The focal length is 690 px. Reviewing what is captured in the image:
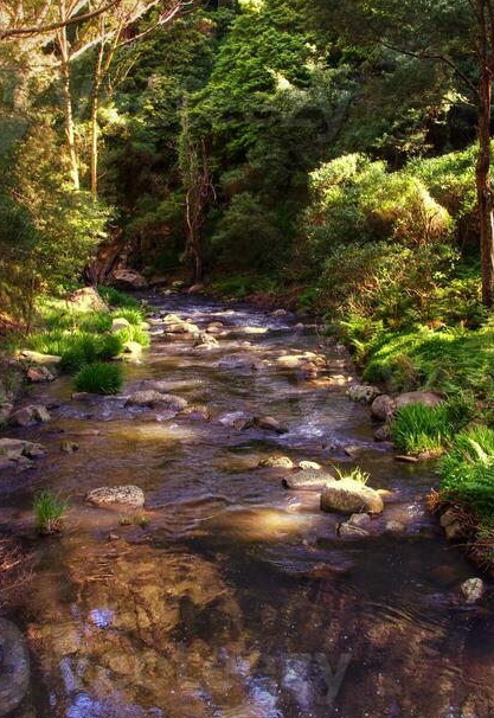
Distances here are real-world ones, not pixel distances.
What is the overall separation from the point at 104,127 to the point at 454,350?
19.6 meters

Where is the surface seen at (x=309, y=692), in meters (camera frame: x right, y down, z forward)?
(0.41, 2.17, 4.36)

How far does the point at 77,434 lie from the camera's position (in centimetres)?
969

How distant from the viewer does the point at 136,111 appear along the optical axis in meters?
30.2

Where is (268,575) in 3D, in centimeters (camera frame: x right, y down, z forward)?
(18, 187, 585)

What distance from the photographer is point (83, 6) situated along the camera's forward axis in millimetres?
22867

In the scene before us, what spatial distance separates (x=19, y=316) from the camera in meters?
14.2

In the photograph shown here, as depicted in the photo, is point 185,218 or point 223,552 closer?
point 223,552

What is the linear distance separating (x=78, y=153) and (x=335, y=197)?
32.7 feet

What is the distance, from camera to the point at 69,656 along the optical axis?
15.2ft

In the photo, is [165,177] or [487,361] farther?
[165,177]

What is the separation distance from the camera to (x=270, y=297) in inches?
925

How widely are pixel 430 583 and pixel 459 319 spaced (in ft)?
25.1

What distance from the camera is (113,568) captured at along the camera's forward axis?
590cm

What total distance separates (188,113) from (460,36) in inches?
707

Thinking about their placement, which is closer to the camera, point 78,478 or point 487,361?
point 78,478

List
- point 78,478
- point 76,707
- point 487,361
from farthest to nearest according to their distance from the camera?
point 487,361 > point 78,478 > point 76,707

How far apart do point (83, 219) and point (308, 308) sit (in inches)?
336

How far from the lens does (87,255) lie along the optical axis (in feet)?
46.0

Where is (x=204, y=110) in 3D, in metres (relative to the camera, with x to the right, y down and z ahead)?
(-1.75, -9.93, 28.34)

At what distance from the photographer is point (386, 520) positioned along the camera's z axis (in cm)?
685

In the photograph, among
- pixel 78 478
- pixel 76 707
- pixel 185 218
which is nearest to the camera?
pixel 76 707

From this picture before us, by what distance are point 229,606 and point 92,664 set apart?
4.03 ft
